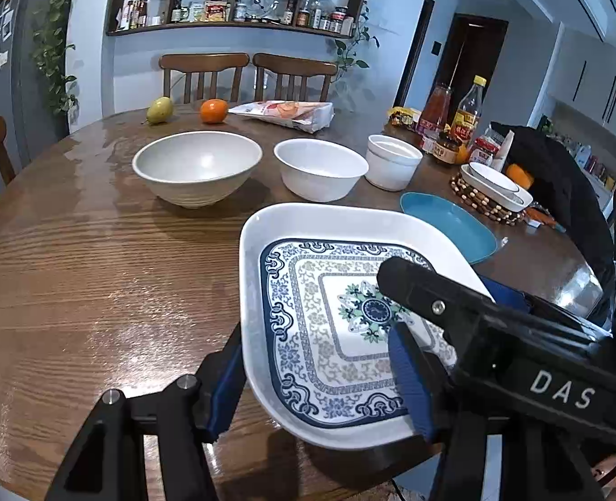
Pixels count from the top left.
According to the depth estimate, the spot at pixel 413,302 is 0.10 m from the camera.
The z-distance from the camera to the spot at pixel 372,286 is 0.16 m.
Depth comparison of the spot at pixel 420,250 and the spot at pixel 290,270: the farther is the spot at pixel 420,250.
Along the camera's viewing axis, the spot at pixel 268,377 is 0.11 m out.
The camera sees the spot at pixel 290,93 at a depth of 1.27 m.
